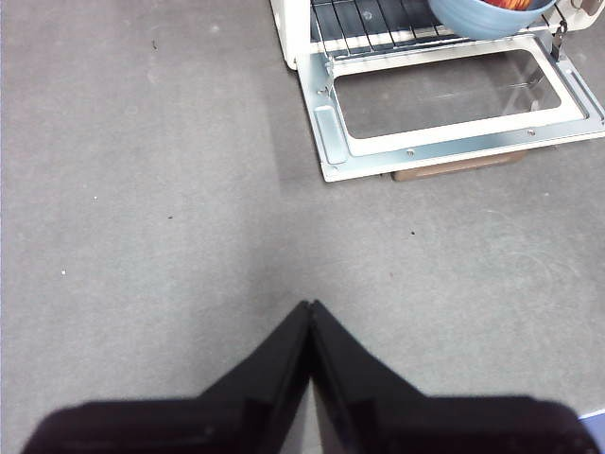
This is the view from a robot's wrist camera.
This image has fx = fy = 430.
To aim at the blue bowl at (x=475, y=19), where should the TCP go, across and up or down in inches? Format: JSON Use signs: + is right and down. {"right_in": 5.8, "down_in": -4.4}
How far forward along the gripper's axis does the blue bowl sit relative to the gripper's fingertips in inches? Format: JSON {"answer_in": 12.0}
